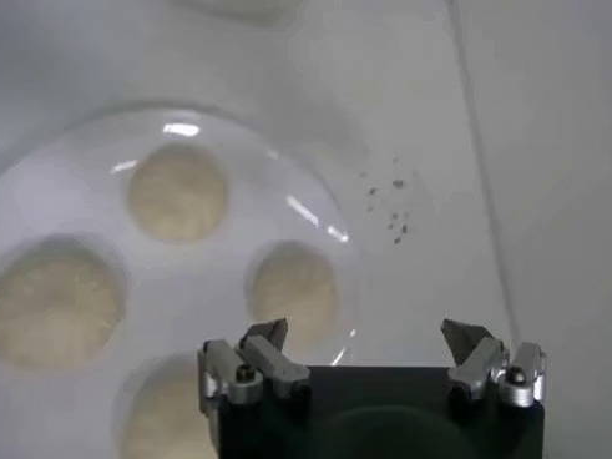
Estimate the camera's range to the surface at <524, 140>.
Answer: around 0.487 meters
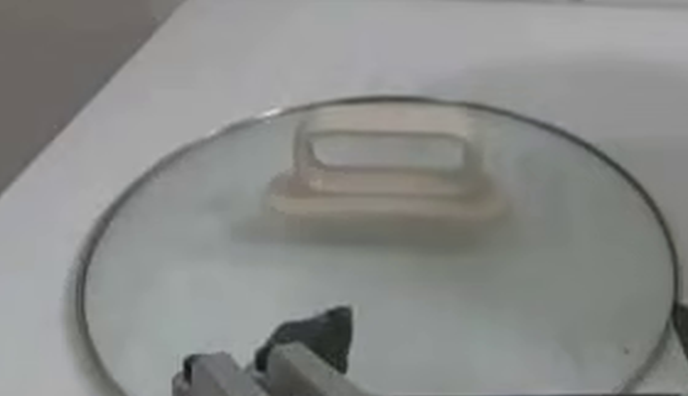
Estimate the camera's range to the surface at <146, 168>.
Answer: around 0.482 meters
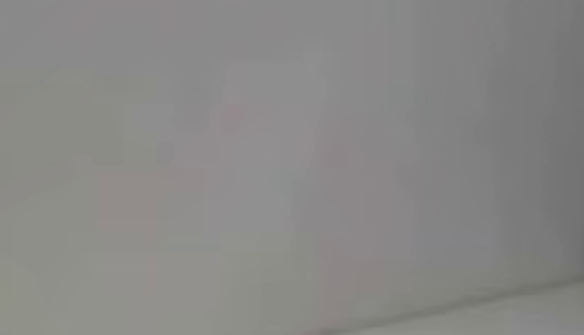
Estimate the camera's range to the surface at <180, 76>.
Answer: around 0.615 meters
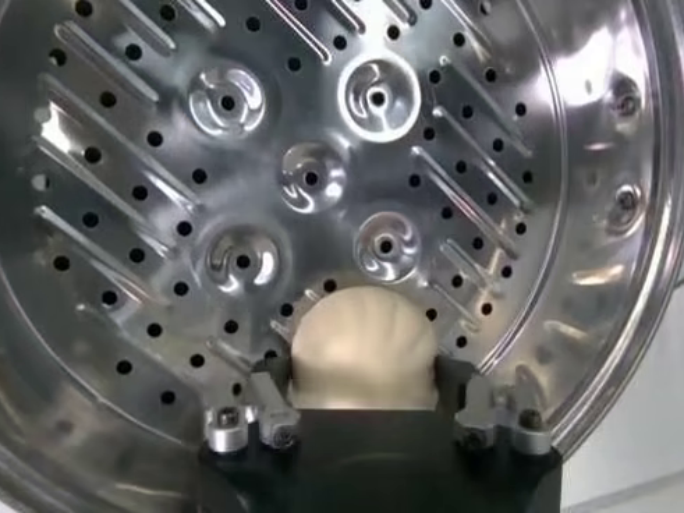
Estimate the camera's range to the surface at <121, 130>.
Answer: around 0.204 meters
